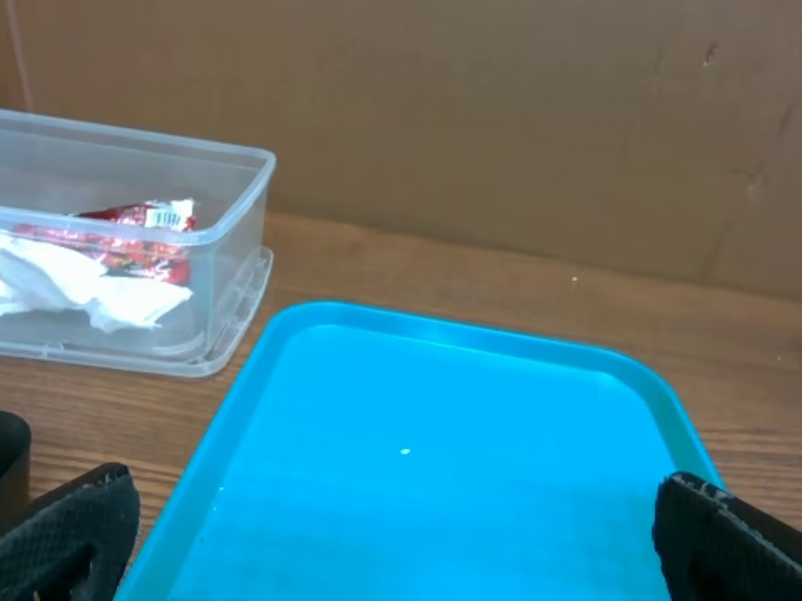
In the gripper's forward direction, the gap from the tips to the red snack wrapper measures 22.8 centimeters.
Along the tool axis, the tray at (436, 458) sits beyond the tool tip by 18.1 centimeters.
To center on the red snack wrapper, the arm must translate left.
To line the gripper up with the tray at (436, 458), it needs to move 2.2 centimeters to the right.
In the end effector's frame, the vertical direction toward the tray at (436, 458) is down.
